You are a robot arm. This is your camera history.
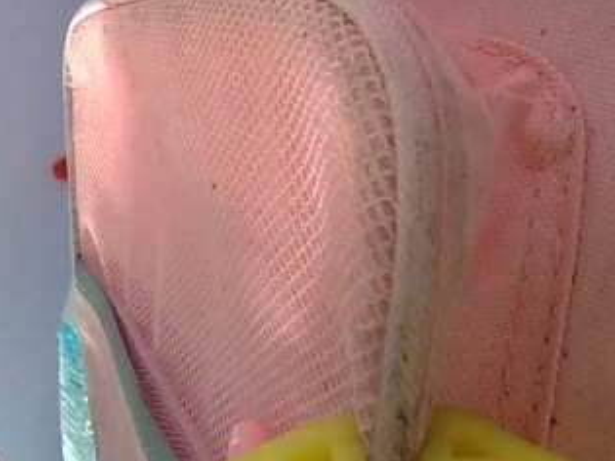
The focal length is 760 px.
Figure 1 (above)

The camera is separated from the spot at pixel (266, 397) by thirteen centimetres.
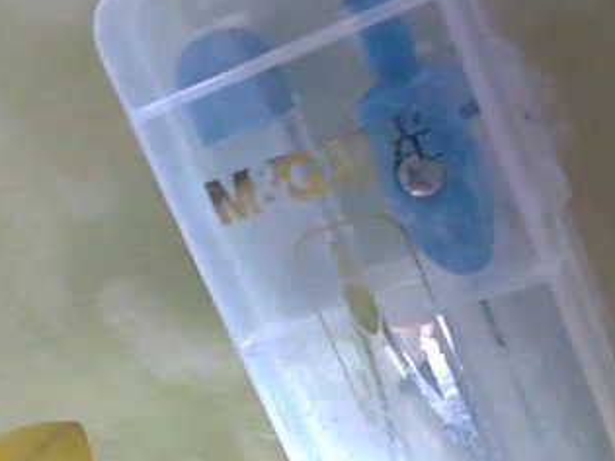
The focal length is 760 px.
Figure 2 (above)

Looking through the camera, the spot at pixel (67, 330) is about thirteen centimetres away.
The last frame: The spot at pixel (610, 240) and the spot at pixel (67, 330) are nine centimetres apart.
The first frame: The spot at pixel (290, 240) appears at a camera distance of twelve centimetres.
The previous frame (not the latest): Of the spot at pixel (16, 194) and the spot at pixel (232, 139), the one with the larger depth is the spot at pixel (16, 194).
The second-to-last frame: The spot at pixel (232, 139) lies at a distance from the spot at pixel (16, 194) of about fifty-eight centimetres.
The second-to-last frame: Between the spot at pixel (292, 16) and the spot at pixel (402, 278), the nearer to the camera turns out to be the spot at pixel (402, 278).
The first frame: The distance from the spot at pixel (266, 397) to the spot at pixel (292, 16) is six centimetres.
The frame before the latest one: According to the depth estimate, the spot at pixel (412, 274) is eight centimetres from the camera.
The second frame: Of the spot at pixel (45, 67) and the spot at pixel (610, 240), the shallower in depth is the spot at pixel (610, 240).
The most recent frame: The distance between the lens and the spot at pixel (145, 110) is nine centimetres.
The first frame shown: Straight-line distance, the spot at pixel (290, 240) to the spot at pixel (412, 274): four centimetres.
